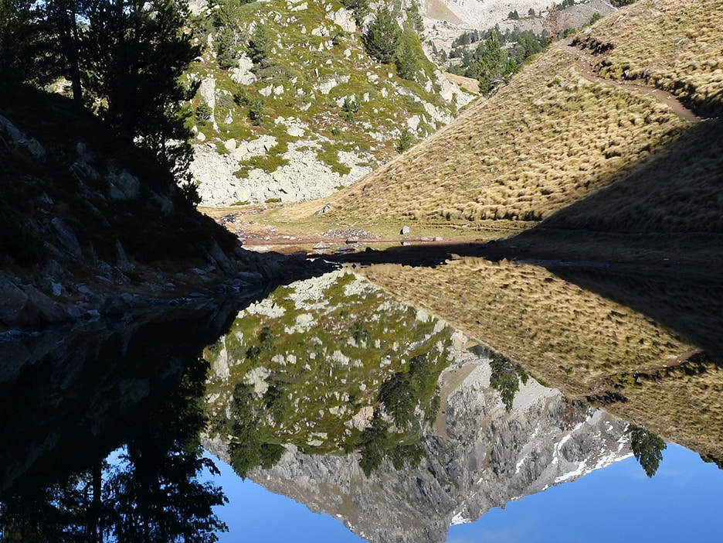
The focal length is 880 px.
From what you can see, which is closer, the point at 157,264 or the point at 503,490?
the point at 503,490

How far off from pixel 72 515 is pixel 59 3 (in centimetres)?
5275

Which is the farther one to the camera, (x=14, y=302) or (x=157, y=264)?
(x=157, y=264)

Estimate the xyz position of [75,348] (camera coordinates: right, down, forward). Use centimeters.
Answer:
(-975, 259, 3055)

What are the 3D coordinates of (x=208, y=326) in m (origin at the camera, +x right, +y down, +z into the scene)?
(-6.21, 2.21, 36.14)

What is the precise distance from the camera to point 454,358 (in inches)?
1095

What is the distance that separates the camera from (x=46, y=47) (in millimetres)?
60168

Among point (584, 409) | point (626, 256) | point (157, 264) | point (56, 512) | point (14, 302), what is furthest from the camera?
point (626, 256)

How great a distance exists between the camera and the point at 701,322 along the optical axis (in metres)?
31.9

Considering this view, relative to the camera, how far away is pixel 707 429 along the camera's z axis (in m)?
17.9

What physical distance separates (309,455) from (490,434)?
13.2 feet

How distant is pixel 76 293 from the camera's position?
38682 mm

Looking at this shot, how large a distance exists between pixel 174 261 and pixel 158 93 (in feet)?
51.7

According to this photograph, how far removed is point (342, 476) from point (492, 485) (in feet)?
9.15

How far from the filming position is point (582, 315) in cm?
3505

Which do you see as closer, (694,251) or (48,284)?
(48,284)

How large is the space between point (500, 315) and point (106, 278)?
18681 mm

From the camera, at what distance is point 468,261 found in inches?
2503

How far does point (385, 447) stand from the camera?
18.7 m

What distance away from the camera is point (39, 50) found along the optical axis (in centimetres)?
6013

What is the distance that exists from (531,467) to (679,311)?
2051cm

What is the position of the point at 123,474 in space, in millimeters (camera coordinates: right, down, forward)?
(-4352, 3689, 16519)

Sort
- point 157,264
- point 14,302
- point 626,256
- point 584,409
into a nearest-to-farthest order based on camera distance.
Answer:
1. point 584,409
2. point 14,302
3. point 157,264
4. point 626,256
